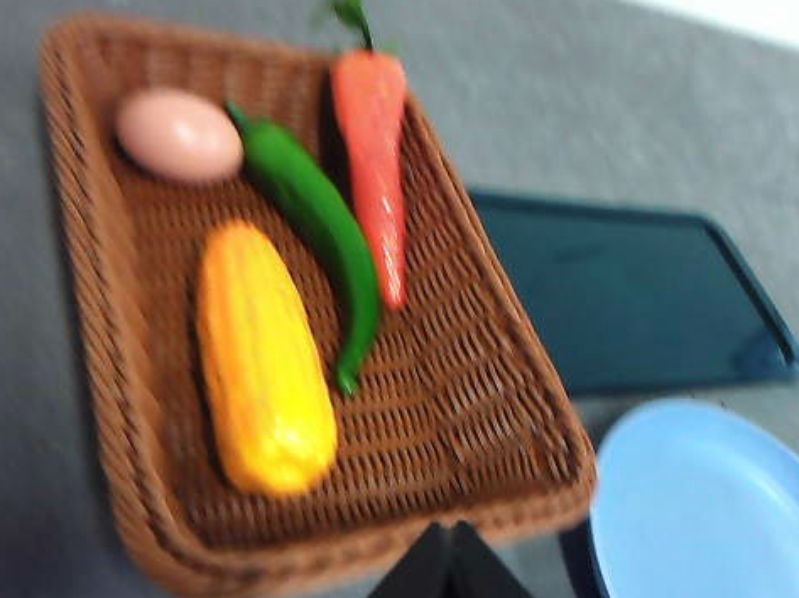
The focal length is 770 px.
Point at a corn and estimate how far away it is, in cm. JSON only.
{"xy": [264, 362], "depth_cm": 30.9}
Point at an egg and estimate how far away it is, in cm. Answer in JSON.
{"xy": [178, 134], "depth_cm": 39.0}
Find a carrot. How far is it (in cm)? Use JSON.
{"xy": [374, 156], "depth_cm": 42.4}
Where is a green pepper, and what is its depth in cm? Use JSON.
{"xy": [313, 223], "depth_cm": 41.1}
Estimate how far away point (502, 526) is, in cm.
30.3
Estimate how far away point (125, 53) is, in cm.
39.7
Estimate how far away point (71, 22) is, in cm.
37.3
